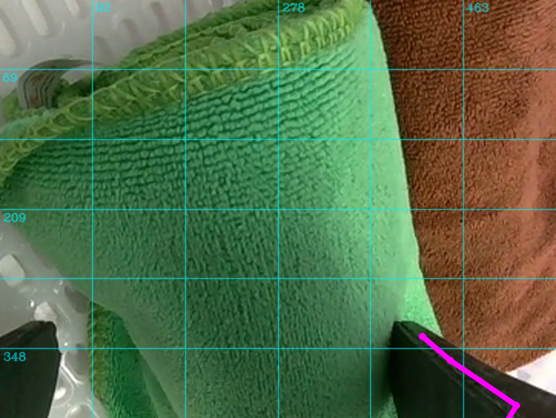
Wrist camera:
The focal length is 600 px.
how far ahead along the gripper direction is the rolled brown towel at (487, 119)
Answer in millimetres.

40 mm.

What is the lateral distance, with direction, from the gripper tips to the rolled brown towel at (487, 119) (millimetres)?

66 mm right.

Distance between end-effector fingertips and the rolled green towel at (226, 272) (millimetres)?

48 mm.

